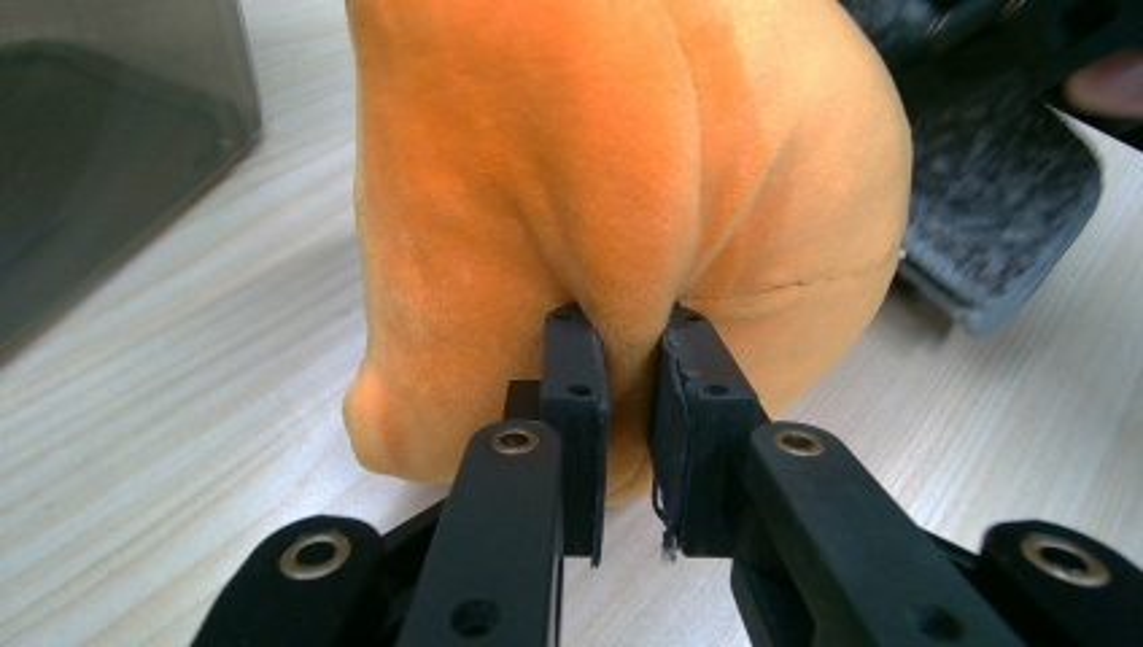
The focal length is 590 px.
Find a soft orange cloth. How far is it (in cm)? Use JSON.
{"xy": [632, 155], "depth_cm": 8.5}
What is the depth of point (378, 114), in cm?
9.5
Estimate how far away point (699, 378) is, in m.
0.080
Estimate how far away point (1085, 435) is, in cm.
18.7
